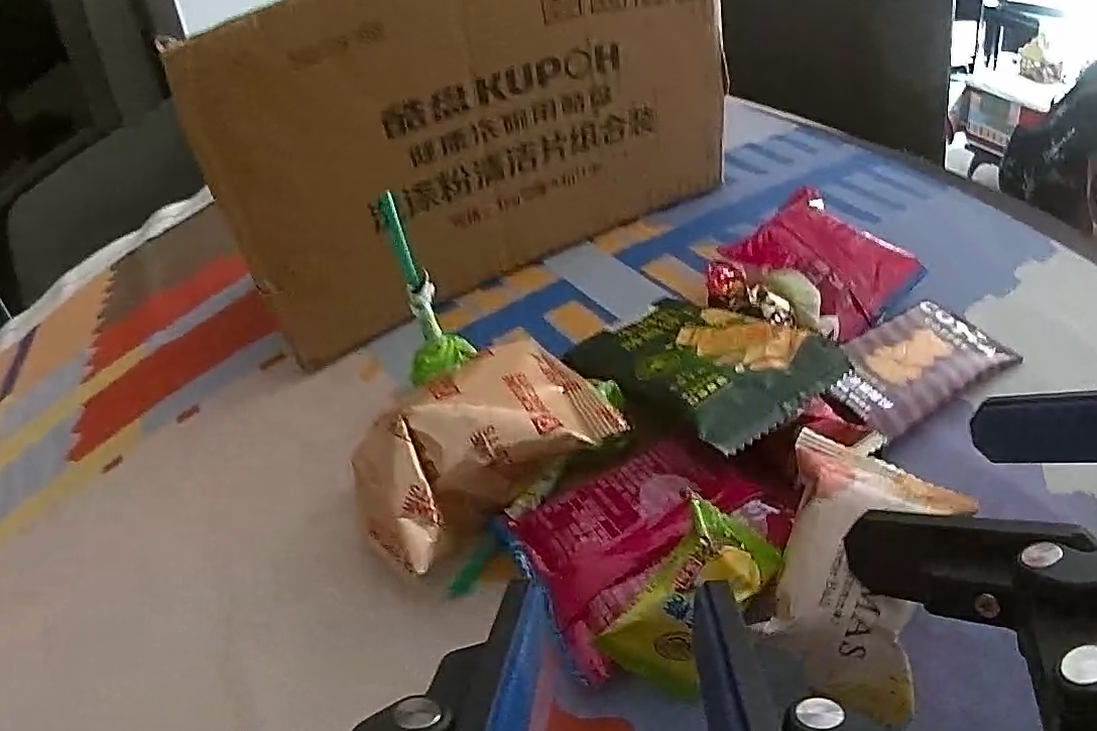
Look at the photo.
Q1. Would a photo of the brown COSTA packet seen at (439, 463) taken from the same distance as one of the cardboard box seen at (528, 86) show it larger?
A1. No.

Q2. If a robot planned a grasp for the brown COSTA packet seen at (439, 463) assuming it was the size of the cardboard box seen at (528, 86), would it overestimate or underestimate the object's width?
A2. Overestimate.

